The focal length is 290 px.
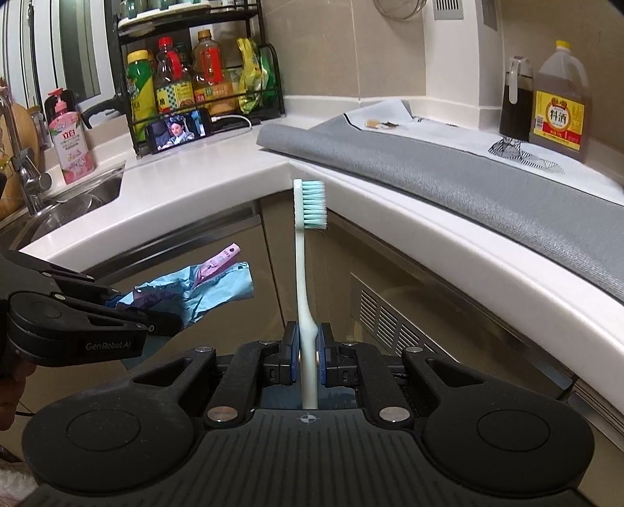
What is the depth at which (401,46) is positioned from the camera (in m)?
0.497

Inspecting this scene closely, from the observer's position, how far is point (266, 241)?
42.6cm

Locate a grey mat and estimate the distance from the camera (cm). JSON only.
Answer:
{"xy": [449, 172], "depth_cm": 26.0}

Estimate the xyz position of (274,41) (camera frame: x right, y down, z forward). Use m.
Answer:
(-0.102, -0.604, 0.636)

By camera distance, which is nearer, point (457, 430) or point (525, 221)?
point (457, 430)

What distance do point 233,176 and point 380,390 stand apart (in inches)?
13.29

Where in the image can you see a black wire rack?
(195, 78)

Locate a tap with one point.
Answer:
(27, 179)

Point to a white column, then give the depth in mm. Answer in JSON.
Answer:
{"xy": [452, 55], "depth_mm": 482}

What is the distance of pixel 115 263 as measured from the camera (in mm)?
302

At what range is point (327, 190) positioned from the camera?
31.9 centimetres

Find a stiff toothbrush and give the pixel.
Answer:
(301, 273)

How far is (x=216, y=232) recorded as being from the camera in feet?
1.209

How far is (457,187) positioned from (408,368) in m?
0.193

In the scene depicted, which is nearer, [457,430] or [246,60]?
[457,430]

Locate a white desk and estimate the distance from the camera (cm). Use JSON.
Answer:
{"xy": [218, 183], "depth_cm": 33.6}

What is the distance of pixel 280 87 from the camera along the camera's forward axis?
68.6cm

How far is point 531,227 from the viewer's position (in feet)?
0.564

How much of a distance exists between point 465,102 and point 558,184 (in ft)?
1.271

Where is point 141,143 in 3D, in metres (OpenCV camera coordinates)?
(-0.413, -0.286, 0.583)

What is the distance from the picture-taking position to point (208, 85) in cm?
60.6

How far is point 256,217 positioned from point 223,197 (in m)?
0.061

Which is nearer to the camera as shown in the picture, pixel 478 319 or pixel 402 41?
pixel 478 319
